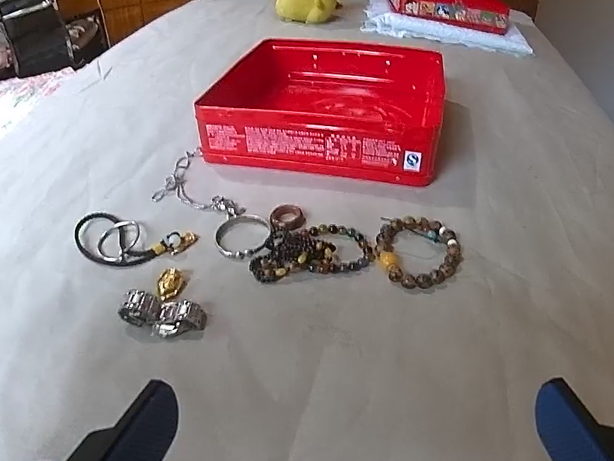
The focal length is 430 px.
(1) Quick check: width of the jewelry at x=424, y=226? (Unit: mm) Answer in a sentence.
Solution: Width-wise, the jewelry at x=424, y=226 comes in at 69 millimeters.
(2) At what distance from the camera does the red box at x=294, y=121 appear? (Unit: mm) Answer in a sentence.
Solution: The image puts the red box at x=294, y=121 at a depth of 384 millimeters.
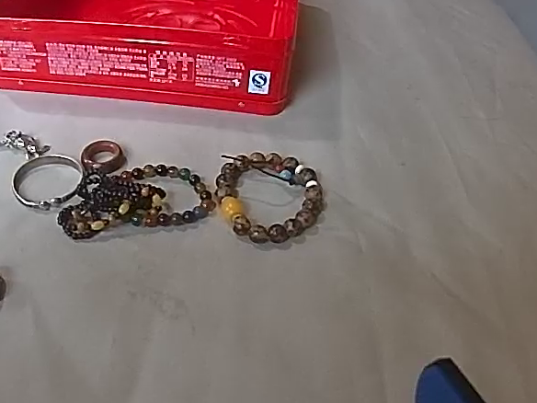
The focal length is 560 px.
(3) At what distance from the camera does the red box at x=230, y=50 appear? (Unit: mm) Answer in a sentence.
Solution: The image puts the red box at x=230, y=50 at a depth of 391 millimeters.
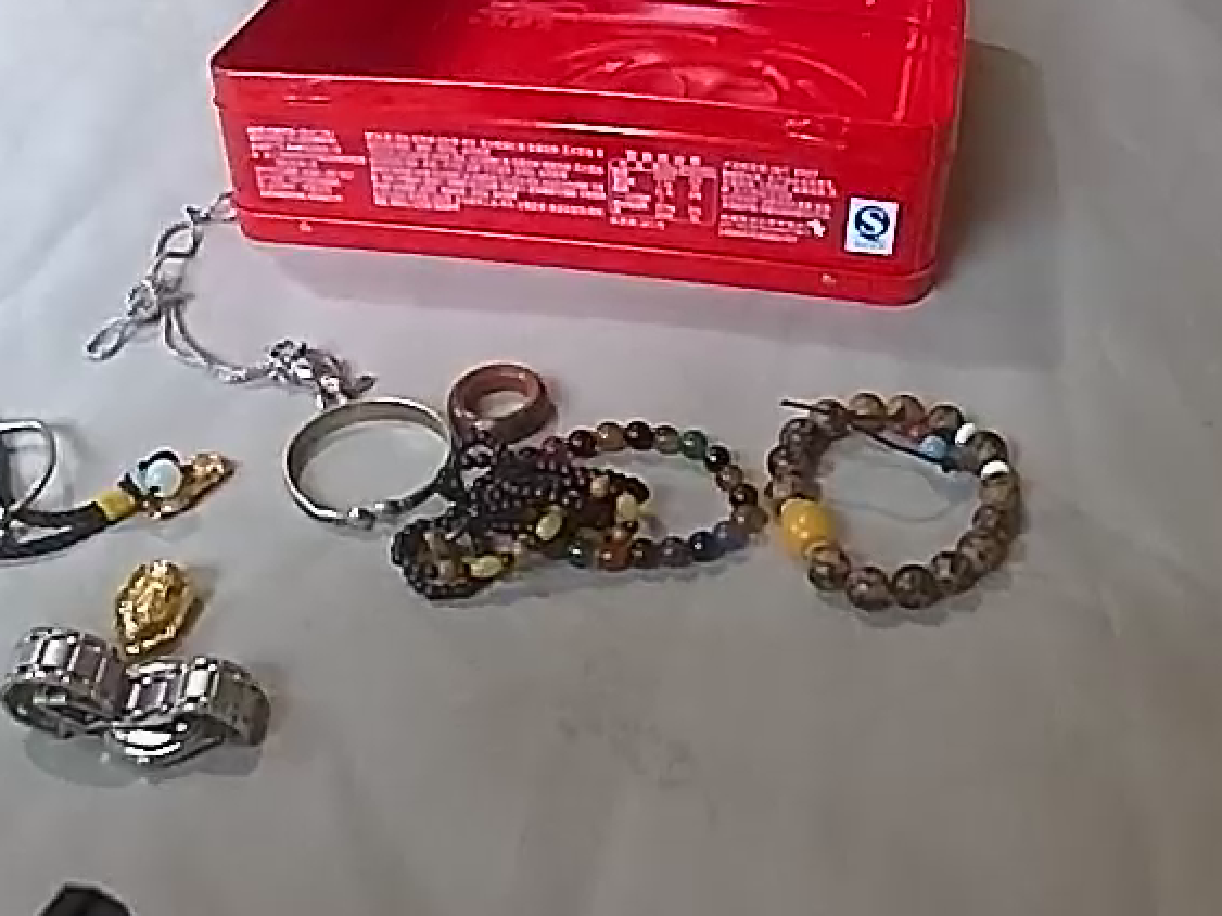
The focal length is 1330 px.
(4) At what distance from the camera does the jewelry at x=914, y=428 appear? (Unit: mm) Answer in a sentence.
Solution: The image puts the jewelry at x=914, y=428 at a depth of 378 millimeters.
